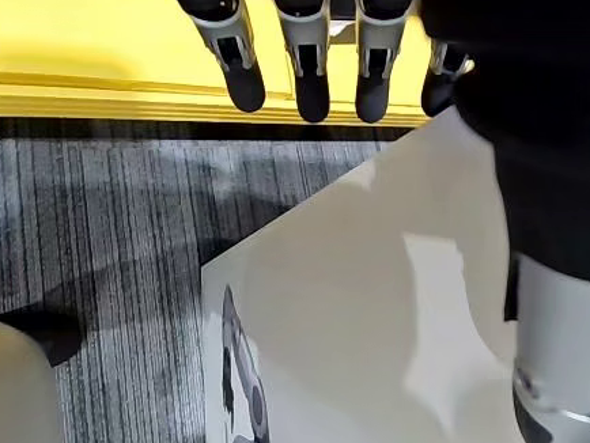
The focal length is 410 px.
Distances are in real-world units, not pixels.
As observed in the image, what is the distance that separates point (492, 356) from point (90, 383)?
0.523m

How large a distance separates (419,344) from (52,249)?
51.8 cm

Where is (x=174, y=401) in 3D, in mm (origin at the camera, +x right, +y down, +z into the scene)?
(-146, 225, 546)

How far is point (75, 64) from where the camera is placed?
0.398 meters

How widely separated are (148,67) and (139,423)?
0.408 metres

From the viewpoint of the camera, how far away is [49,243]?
54.8 centimetres

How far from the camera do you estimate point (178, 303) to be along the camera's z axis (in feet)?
1.878

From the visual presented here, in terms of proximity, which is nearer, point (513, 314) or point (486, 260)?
point (513, 314)

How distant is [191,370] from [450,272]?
0.490 metres

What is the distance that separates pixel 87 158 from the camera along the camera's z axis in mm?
581

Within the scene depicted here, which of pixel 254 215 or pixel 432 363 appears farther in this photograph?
pixel 254 215

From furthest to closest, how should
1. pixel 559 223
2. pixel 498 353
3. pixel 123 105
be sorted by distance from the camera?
pixel 123 105, pixel 498 353, pixel 559 223

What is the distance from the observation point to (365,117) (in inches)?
6.05

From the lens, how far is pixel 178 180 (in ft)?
1.991

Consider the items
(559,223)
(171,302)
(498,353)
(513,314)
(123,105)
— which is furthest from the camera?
(171,302)

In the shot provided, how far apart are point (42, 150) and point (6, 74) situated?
0.198 meters

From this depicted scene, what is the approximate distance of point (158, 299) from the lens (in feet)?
1.859

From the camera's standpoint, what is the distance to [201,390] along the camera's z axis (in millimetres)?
557

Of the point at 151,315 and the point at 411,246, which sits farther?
the point at 151,315

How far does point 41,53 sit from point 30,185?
219 mm

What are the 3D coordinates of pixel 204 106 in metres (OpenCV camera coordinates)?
(-0.091, -0.120, 0.446)

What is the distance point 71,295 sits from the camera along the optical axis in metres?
0.543

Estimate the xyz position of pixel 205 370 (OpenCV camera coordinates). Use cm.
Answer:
(-10.9, 18.8, 54.6)
